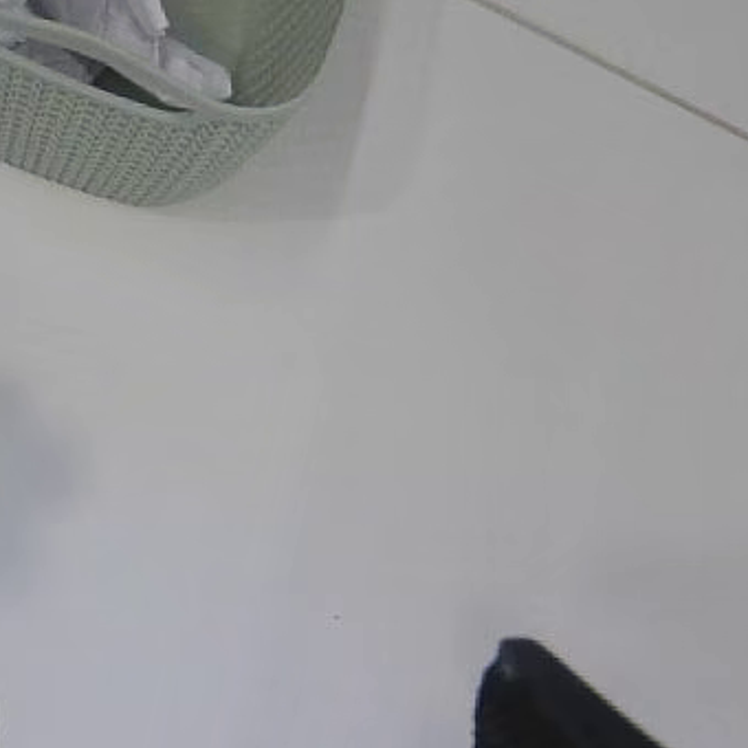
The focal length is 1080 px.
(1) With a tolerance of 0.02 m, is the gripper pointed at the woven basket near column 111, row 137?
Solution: no
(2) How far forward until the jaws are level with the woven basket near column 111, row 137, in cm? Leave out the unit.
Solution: 27.7
